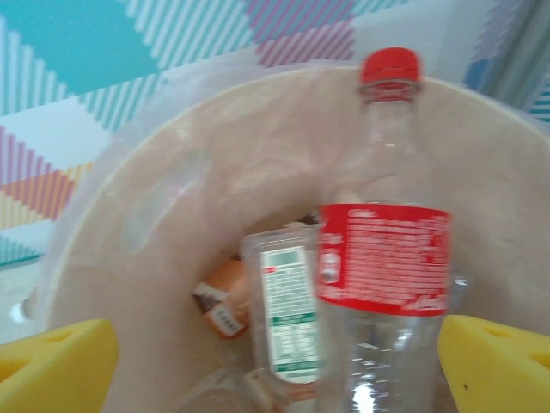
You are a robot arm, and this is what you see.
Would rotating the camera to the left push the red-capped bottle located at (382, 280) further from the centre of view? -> yes
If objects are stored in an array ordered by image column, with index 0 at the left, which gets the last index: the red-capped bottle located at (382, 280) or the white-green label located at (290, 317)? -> the red-capped bottle
